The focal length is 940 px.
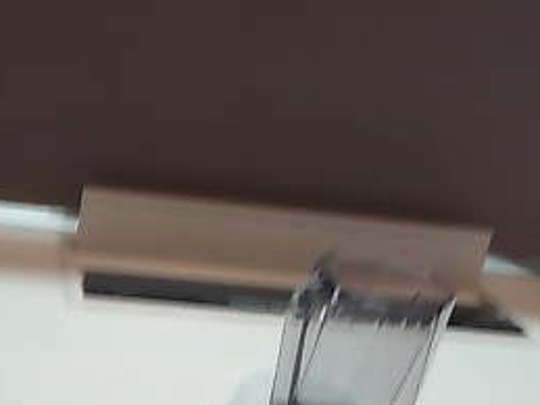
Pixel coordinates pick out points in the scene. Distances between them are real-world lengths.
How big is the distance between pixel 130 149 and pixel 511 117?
0.34m

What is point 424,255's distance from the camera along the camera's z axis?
0.87 m

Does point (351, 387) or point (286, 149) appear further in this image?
point (286, 149)

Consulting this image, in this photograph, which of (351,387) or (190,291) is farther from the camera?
(190,291)

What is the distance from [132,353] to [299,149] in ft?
0.92

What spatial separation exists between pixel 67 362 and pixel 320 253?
30.1cm

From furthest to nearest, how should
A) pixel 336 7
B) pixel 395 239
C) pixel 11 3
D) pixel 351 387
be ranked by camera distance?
1. pixel 395 239
2. pixel 336 7
3. pixel 11 3
4. pixel 351 387

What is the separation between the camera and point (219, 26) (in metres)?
0.78

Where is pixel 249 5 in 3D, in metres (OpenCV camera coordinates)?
(-0.018, -0.156, 0.774)

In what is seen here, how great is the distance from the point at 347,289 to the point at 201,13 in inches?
12.58

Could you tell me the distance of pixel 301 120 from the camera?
2.712 ft

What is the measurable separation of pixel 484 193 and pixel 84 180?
0.37 metres

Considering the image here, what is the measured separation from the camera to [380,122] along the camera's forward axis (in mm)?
846

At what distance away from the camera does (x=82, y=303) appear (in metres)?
0.69

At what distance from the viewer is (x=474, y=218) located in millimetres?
914

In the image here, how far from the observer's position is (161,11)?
2.489 ft

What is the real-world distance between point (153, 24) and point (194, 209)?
0.15 meters

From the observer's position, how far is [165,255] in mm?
796

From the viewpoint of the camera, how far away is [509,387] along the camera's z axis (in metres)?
0.72

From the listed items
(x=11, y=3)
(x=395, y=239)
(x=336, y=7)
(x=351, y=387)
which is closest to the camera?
(x=351, y=387)

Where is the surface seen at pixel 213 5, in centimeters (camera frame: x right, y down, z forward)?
(-4.5, -15.5, 76.7)

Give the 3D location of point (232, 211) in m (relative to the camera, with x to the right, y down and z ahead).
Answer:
(-0.031, 0.008, 0.804)

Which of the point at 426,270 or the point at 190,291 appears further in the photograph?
the point at 426,270
